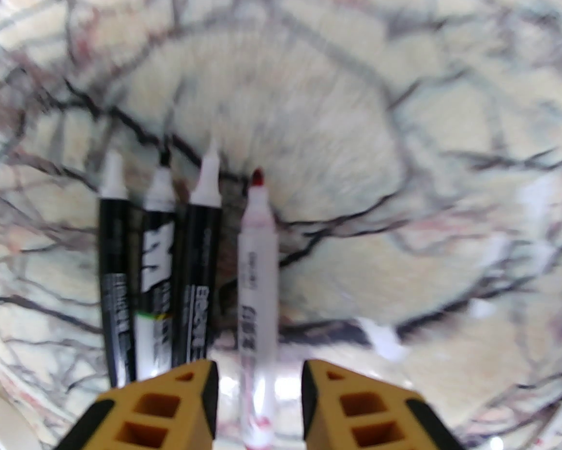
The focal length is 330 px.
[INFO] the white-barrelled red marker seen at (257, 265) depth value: 0.122 m
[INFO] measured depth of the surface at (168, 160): 0.128 m
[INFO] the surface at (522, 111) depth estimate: 0.136 m
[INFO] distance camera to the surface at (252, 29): 0.133 m
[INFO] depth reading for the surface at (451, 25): 0.135 m
